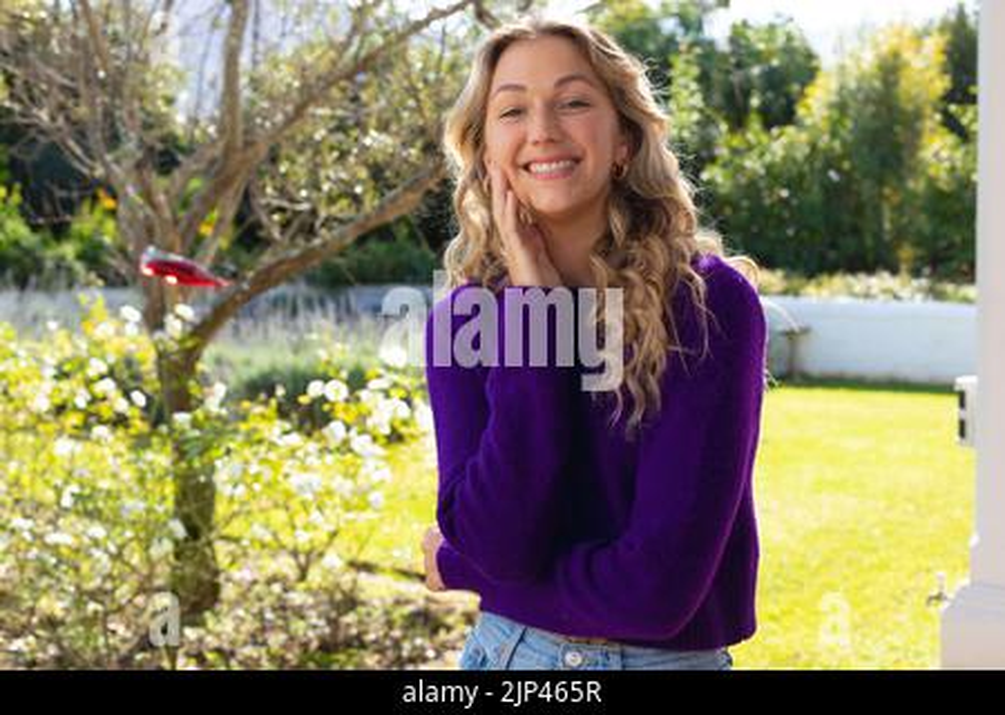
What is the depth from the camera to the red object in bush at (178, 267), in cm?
366.0
